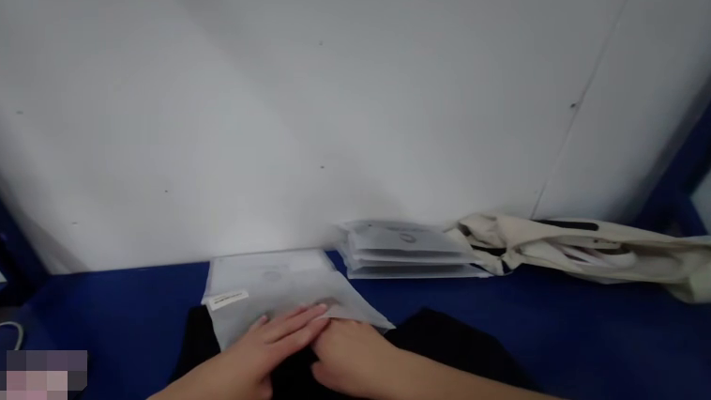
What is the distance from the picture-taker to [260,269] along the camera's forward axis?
441 millimetres

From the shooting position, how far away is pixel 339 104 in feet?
1.41

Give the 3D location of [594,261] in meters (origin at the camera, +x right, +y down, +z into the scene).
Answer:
(0.322, 0.119, 0.538)

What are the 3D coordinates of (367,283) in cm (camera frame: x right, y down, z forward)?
(1.3, 15.3, 42.4)

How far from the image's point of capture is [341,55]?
0.40m

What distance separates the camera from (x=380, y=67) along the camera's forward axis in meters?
0.43

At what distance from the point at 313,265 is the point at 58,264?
0.44 m

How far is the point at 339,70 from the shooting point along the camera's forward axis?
1.337 feet

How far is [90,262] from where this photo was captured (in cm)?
38.0

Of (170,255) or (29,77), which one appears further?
(170,255)

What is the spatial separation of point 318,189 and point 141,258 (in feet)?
1.13

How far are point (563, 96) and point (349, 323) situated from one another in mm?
555

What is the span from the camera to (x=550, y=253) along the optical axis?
0.51 m

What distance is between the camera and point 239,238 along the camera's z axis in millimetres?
464

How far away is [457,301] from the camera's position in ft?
1.51

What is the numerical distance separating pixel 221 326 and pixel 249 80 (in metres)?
0.40

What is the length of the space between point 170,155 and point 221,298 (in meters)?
0.27

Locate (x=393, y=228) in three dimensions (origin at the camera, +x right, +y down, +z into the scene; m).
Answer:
(0.055, 0.064, 0.519)

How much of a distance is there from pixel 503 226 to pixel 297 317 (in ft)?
1.26
